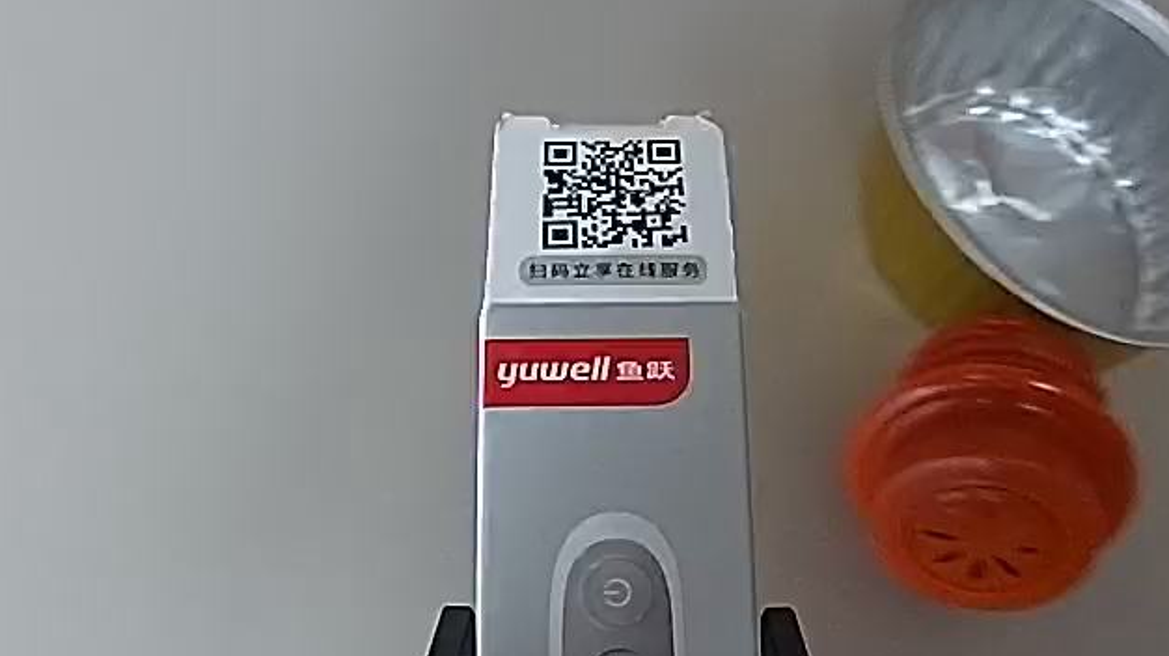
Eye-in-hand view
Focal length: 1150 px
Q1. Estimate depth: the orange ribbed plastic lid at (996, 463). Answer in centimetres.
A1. 15.5 cm

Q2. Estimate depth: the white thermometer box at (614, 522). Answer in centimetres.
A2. 10.7 cm

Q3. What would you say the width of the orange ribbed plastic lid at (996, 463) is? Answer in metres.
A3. 0.039 m

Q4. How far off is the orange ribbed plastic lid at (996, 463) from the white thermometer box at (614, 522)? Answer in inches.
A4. 2.8 in

